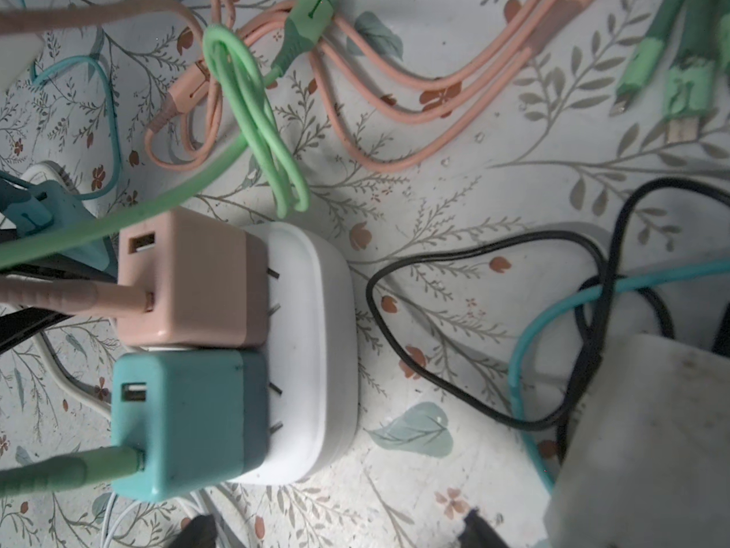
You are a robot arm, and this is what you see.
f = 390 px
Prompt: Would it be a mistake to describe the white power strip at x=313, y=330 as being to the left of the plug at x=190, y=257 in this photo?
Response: yes

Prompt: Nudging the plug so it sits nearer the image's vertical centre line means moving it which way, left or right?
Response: right

